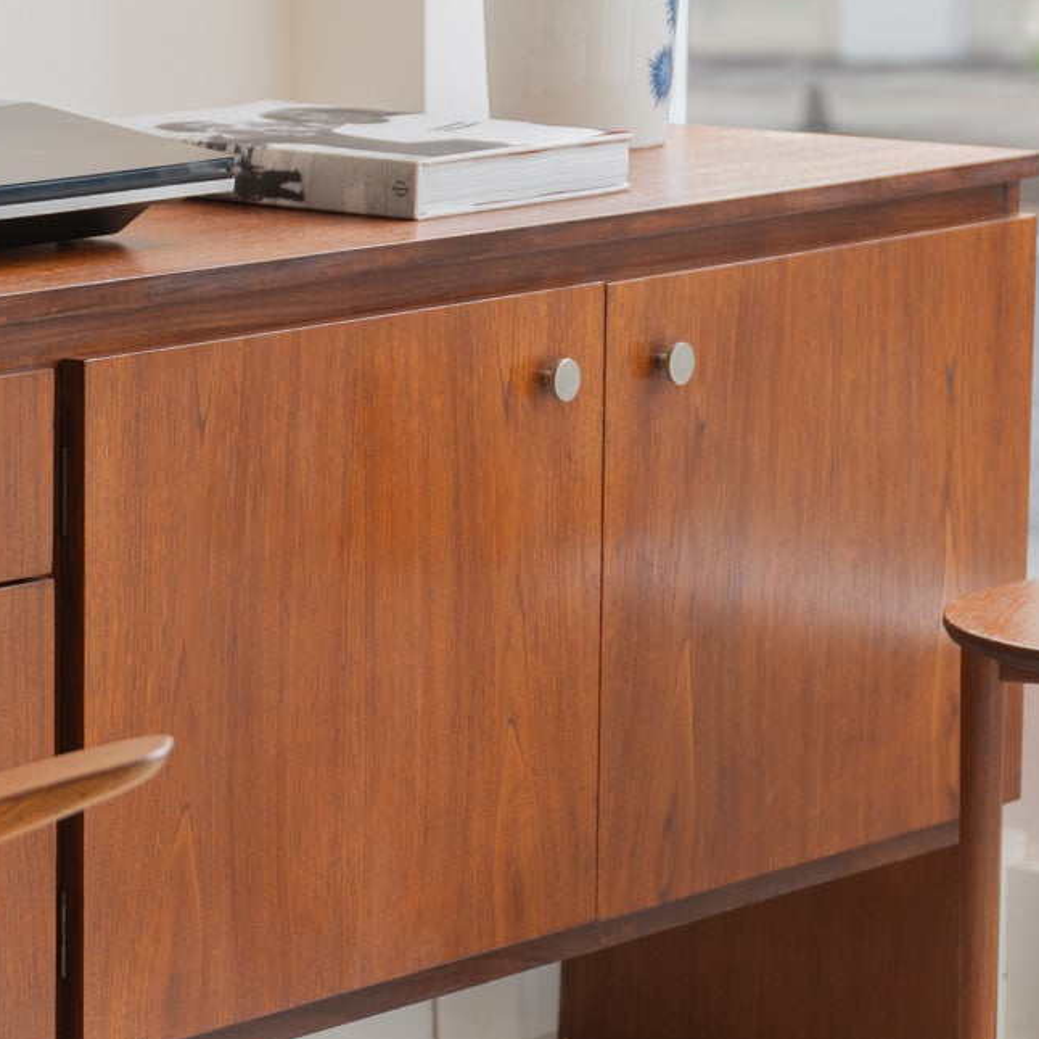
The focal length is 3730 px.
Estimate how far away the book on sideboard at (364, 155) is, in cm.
247.1
